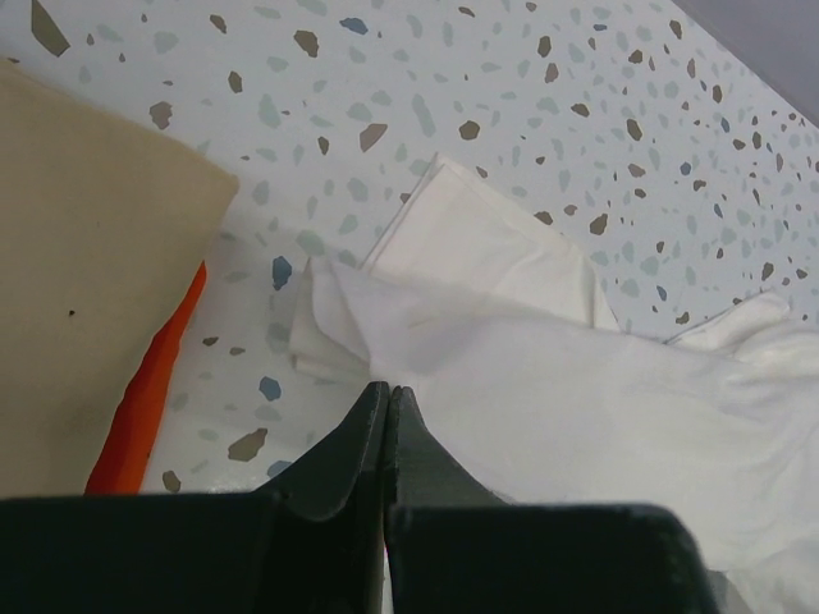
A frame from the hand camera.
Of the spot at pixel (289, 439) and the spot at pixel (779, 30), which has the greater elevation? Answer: The spot at pixel (779, 30).
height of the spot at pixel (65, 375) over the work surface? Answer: About 10.4 cm.
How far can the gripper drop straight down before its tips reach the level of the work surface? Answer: About 18.4 cm.
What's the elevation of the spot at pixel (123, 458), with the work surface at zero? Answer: About 2.5 cm.
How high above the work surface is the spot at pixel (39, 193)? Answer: About 9.4 cm.
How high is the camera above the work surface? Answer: About 32.4 cm.
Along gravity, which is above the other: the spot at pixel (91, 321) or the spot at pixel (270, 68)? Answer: The spot at pixel (91, 321).
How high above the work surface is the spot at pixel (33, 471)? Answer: About 10.3 cm.
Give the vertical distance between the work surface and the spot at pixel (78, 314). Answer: About 10.3 cm.
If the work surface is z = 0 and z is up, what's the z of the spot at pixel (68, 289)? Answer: About 10.2 cm.
